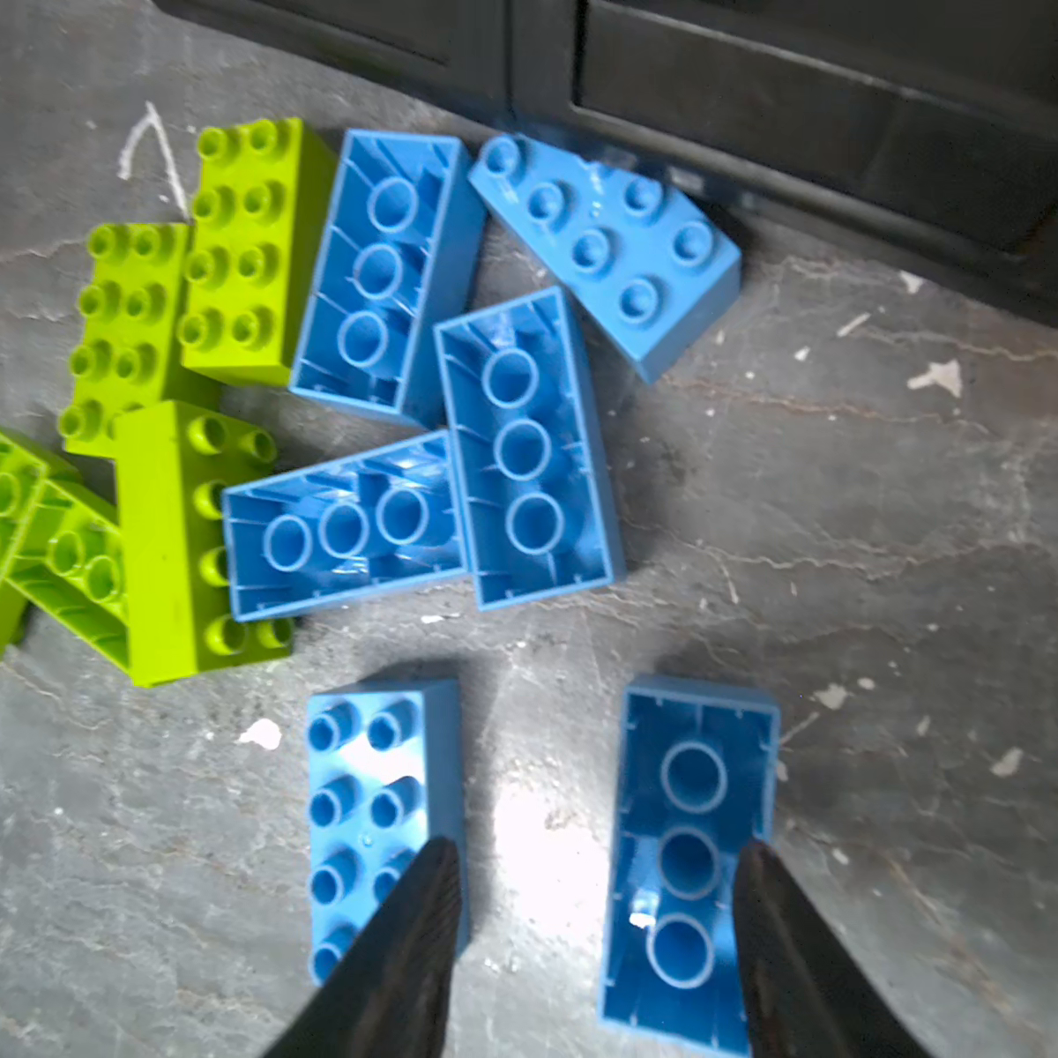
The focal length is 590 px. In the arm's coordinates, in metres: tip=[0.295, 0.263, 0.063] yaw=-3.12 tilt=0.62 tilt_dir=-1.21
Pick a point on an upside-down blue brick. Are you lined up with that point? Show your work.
Upside-down blue brick: pixel (690, 852)
Going straight down, the gripper lands at: (620, 811)
Error right in the image ≈ 0.014 m
Error up in the image ≈ -0.007 m
Image right, in the arm's axes = (cos(yaw), sin(yaw)) = (cos(-3.12), sin(-3.12)) = (-1.000, -0.022)
Image up, in the arm's axes = (-sin(yaw), cos(yaw)) = (0.022, -1.000)
Move = error right * image right + error up * image up = 0.014 * (-1.000, -0.022) + (-0.007) * (0.022, -1.000) = (-0.014, 0.007) m
Goal = tip + move = (0.295, 0.263) + (-0.014, 0.007) = (0.281, 0.270) m
Length of the move = sqrt((-0.014)^2 + 0.007^2) = 0.016 m
Lined up (within 0.02 m)? 0.016 < 0.02, so yes
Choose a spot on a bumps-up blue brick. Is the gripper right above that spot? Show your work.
Bumps-up blue brick: pixel (376, 805)
Going straight down, the gripper lands at: (620, 811)
Error right in the image ≈ -0.058 m
Error up in the image ≈ -0.004 m
Image right, in the arm's axes = (cos(yaw), sin(yaw)) = (cos(-3.12), sin(-3.12)) = (-1.000, -0.022)
Image up, in the arm's axes = (-sin(yaw), cos(yaw)) = (0.022, -1.000)
Move = error right * image right + error up * image up = -0.058 * (-1.000, -0.022) + (-0.004) * (0.022, -1.000) = (0.058, 0.005) m
Goal = tip + move = (0.295, 0.263) + (0.058, 0.005) = (0.353, 0.268) m
Length of the move = sqrt(0.058^2 + 0.005^2) = 0.058 m
Lined up (within 0.02 m)? 0.058 >= 0.02, so no
